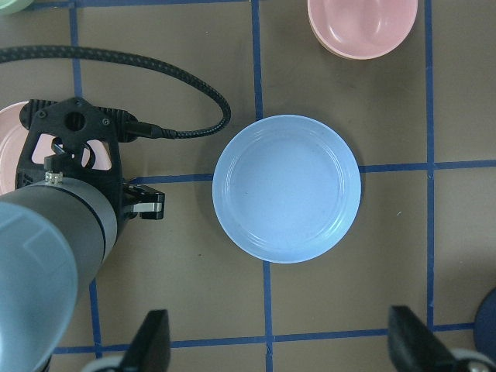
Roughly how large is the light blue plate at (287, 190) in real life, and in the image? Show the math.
Real size ≈ 19.9 cm
Edges: (281, 262), (292, 115)
Apparent size = √((292 - 281)² + (262 - 115)²) = 147 px
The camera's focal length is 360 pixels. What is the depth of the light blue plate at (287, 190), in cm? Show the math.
Distance = focal length · real size / apparent size = 360 · 19.9 / 147 = 48.7 cm
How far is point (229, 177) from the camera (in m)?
0.491
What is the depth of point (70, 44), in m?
0.480
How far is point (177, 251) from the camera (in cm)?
50.8
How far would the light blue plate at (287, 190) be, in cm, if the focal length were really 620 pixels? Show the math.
Distance = focal length · real size / apparent size = 620 · 19.9 / 147 = 83.9 cm
